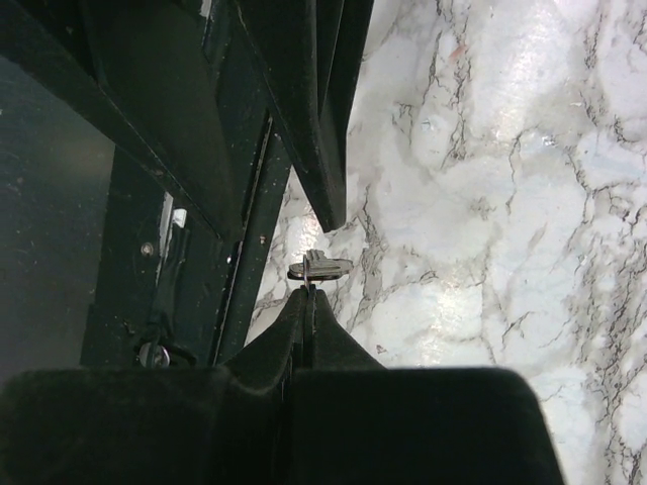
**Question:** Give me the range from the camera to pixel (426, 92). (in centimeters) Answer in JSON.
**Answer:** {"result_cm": 27.2}

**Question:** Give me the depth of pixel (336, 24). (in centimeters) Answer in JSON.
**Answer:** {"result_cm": 9.7}

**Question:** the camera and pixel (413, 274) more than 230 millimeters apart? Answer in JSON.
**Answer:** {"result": true}

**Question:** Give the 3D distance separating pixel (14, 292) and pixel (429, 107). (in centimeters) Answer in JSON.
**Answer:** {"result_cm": 41.7}

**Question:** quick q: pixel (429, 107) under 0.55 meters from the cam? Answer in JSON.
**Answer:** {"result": true}

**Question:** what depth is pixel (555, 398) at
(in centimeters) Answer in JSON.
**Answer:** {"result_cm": 28.6}

